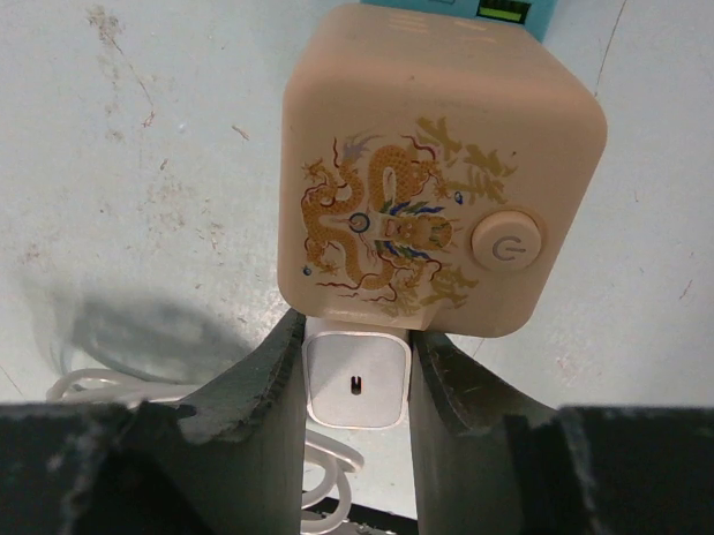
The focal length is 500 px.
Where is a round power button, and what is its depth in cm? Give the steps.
Location: (506, 241)
Opposite edges: (472, 241), (540, 241)
Size in the image = 540 − 472 = 68 px
Actual size ≈ 1.2 cm
Distance from the camera = focal length × actual size / size in the image = 500 × 1.2 / 68 = 8.8 cm
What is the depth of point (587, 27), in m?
0.15
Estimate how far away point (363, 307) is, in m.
0.10
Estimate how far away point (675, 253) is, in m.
0.19
